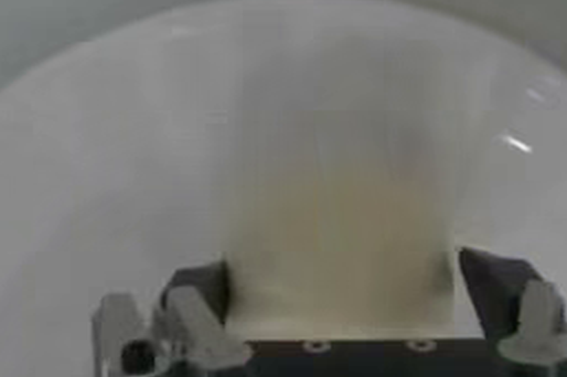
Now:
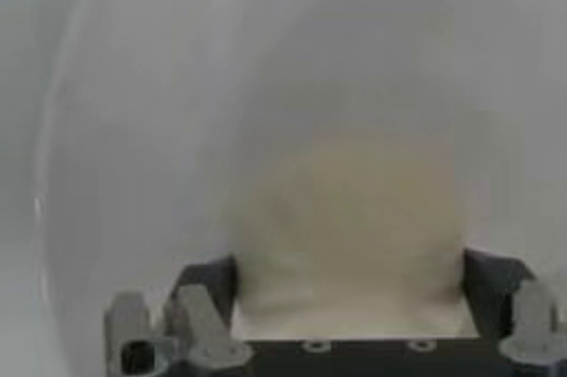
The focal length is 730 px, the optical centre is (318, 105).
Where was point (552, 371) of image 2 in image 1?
on the gripper
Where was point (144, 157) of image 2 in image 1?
out of view
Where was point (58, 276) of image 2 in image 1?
out of view
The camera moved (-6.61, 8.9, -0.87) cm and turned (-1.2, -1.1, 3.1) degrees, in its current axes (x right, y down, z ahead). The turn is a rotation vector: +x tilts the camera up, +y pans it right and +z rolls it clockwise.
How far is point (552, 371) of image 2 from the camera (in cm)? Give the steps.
In image 1: it moves with the camera, so can't triangulate
Depth by eye ~ 15.1 cm
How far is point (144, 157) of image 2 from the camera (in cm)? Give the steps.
In image 1: out of view, so can't triangulate
Depth by eye ~ 22.3 cm
